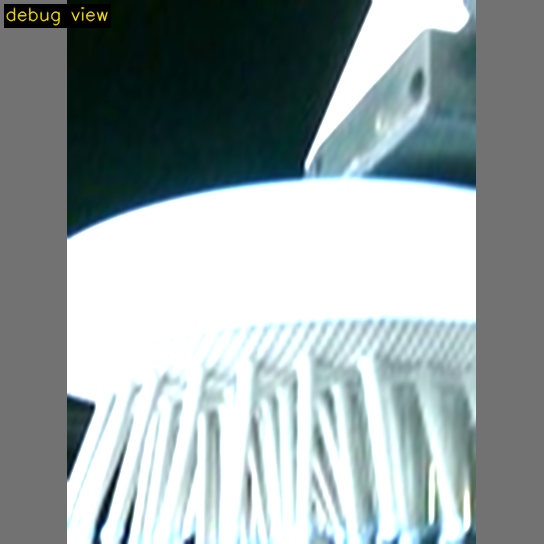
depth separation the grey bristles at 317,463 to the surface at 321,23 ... 105.1 cm
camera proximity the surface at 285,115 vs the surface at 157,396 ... The surface at 157,396
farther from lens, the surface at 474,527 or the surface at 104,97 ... The surface at 104,97
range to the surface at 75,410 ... 127.7 cm
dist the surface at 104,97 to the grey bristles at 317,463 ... 107.5 cm
